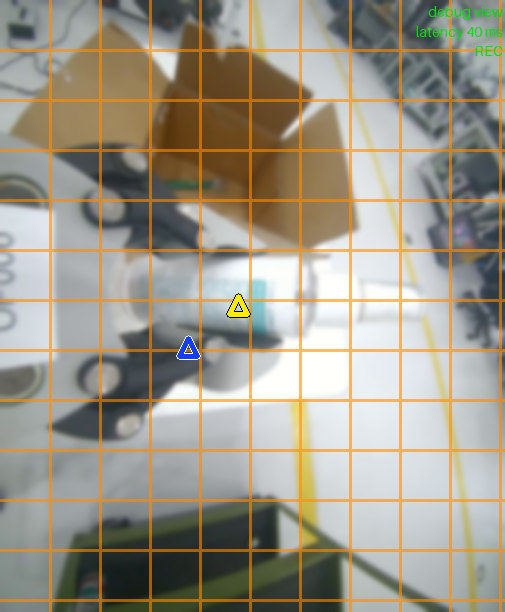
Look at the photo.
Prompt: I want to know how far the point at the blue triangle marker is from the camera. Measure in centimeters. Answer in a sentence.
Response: The depth of the point at the blue triangle marker is 8.1 cm.

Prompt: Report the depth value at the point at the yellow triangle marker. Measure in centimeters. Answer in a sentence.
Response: The distance between the lens and the point at the yellow triangle marker is 10.7 cm.

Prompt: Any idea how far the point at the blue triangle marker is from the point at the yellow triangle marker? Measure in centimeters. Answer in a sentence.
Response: A string stretched from the point at the blue triangle marker to the point at the yellow triangle marker would measure 3.3 cm.

